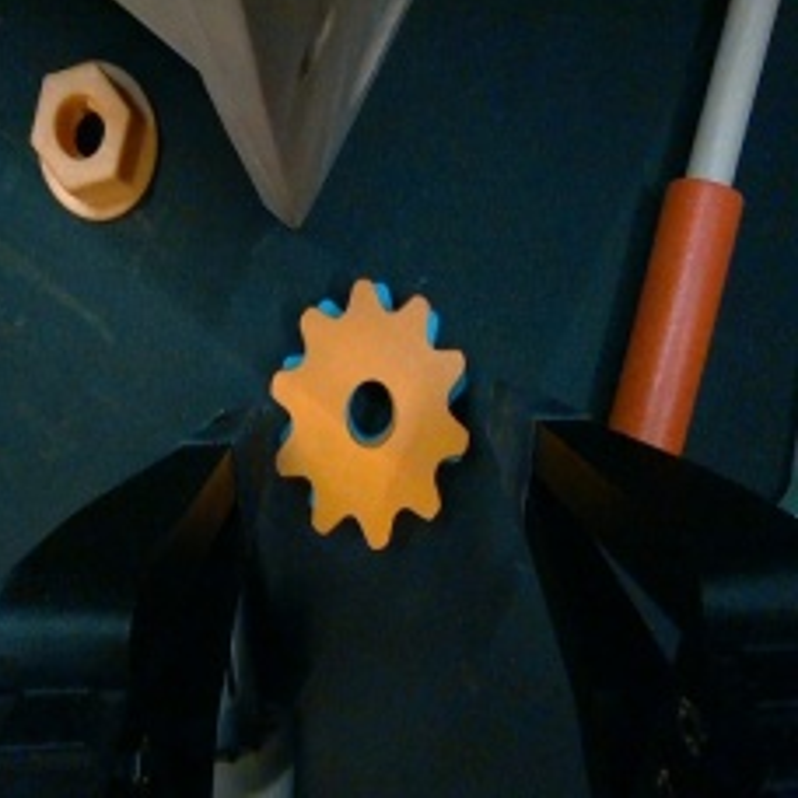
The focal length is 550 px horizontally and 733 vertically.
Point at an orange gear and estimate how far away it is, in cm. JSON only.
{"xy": [355, 470], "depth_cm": 14.1}
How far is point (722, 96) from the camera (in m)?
0.148
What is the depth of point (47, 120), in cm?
13.9
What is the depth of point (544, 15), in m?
0.159
